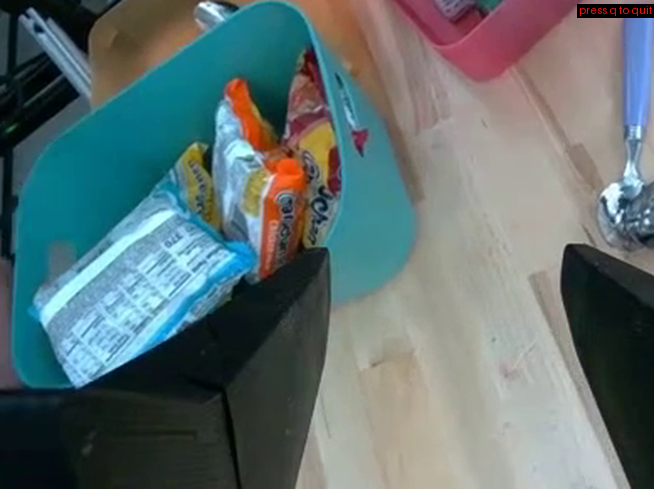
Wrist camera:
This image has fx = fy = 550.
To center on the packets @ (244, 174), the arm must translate left.
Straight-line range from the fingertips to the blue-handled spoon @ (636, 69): 28.0cm.
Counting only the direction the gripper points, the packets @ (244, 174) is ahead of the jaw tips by 22.4cm.
